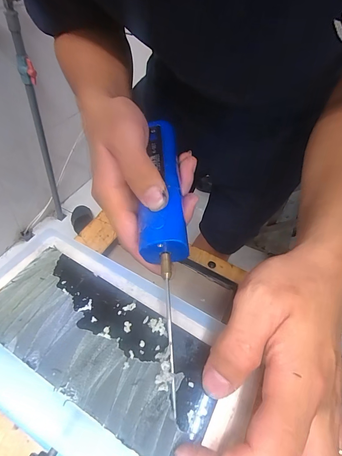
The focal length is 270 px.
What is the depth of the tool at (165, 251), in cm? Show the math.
Opposite edges: (172, 128), (172, 411)
Actual size parallel to the image plane ~ 20.9 cm
Size in pixels = 411 - 128 = 283 px
Distance from the camera = focal length * actual size / size in pixels = 270 * 20.9 / 283 = 19.9 cm
